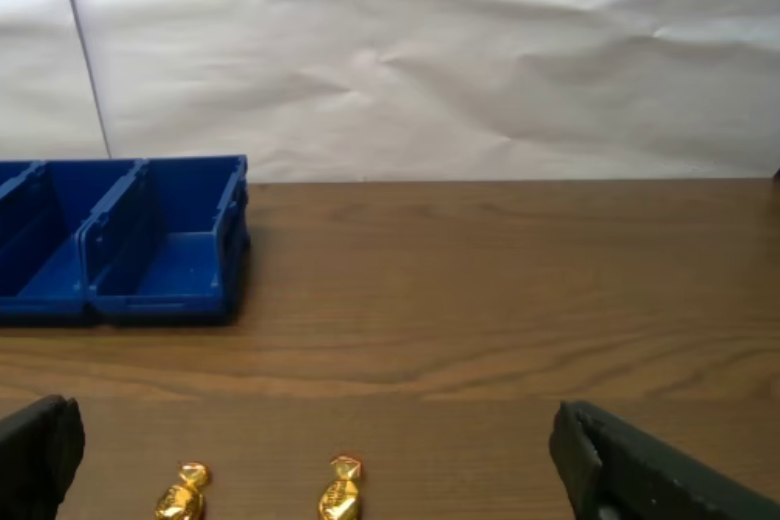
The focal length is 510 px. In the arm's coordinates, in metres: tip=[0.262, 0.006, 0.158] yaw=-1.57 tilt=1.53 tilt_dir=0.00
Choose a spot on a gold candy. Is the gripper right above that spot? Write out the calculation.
Gold candy: at (341, 499)
Spot straight below the gripper: below the image
Gap right in the image ~ 0.003 m
Gap up in the image ~ 0.088 m
Image right, in the arm's axes = (cos(yaw), sin(yaw)) = (cos(-1.57), sin(-1.57)) = (0.001, -1.000)
Image up, in the arm's axes = (-sin(yaw), cos(yaw)) = (1.000, 0.001)
Move = gap right * image right + gap up * image up = 0.003 * (0.001, -1.000) + 0.088 * (1.000, 0.001) = (0.088, -0.003) m
Goal = tip + move = (0.262, 0.006) + (0.088, -0.003) = (0.350, 0.003) m
Distance to move = sqrt(0.088**2 + (-0.003)**2) = 0.088 m
Lined up (within 0.02 m)? 0.088 >= 0.02, so no
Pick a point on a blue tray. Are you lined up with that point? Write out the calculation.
Blue tray: at (79, 236)
Spot straight below the gripper: below the image
Gap right in the image ~ -0.179 m
Gap up in the image ~ 0.240 m
Image right, in the arm's axes = (cos(yaw), sin(yaw)) = (cos(-1.57), sin(-1.57)) = (0.001, -1.000)
Image up, in the arm's axes = (-sin(yaw), cos(yaw)) = (1.000, 0.001)
Move = gap right * image right + gap up * image up = -0.179 * (0.001, -1.000) + 0.240 * (1.000, 0.001) = (0.240, 0.179) m
Goal = tip + move = (0.262, 0.006) + (0.240, 0.179) = (0.502, 0.185) m
Distance to move = sqrt(0.240**2 + 0.179**2) = 0.299 m
Lined up (within 0.02 m)? 0.299 >= 0.02, so no
